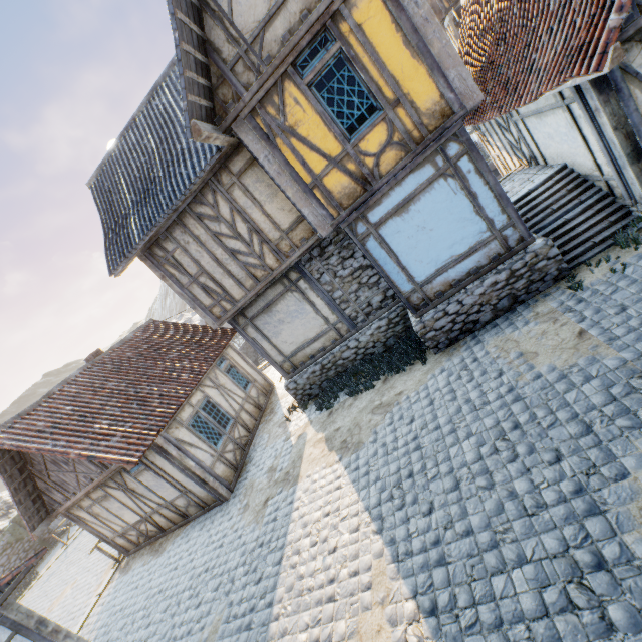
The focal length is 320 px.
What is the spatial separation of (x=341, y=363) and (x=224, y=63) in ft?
26.3

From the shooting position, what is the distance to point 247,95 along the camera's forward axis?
6379 mm

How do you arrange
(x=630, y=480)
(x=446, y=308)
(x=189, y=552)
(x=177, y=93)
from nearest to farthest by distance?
(x=630, y=480), (x=446, y=308), (x=177, y=93), (x=189, y=552)

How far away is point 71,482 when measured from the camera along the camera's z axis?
393 inches

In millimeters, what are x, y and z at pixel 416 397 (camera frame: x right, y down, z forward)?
(2201, 1763, 7375)

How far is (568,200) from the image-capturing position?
7465 mm

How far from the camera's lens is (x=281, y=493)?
27.0 feet

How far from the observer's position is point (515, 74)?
7.19 m

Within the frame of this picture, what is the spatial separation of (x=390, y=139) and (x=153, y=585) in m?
13.1

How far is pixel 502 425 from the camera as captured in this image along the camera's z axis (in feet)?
17.5

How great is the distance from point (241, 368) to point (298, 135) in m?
9.81

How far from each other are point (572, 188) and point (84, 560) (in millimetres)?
23483

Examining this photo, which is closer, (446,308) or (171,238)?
(446,308)

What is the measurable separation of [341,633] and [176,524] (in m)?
8.30

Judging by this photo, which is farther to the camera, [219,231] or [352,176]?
[219,231]

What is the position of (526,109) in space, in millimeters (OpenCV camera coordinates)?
(4928, -5072, 7711)

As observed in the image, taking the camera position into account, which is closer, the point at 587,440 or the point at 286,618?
the point at 587,440

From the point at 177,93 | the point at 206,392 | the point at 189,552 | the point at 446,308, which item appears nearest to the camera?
the point at 446,308

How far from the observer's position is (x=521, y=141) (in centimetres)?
894

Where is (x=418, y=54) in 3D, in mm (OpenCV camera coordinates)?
(1796, -4891, 5895)

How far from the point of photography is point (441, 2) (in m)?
14.3

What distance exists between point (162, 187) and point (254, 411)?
8616 millimetres

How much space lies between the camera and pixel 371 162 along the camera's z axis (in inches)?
265
